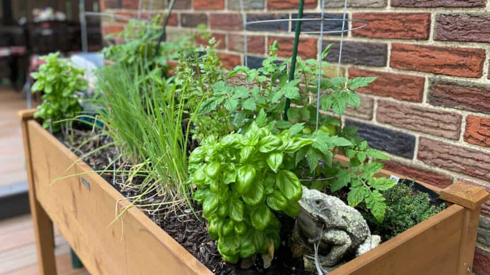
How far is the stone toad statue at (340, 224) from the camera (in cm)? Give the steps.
Edges: (295, 218), (381, 241)
Real size ≈ 18.6 cm
Size in pixels = √((381 − 295)² + (241 − 218)²) = 89 px
Focal length ≈ 460 px
Distance = focal length × real size / size in pixels = 460 × 18.6 / 89 = 96.1 cm
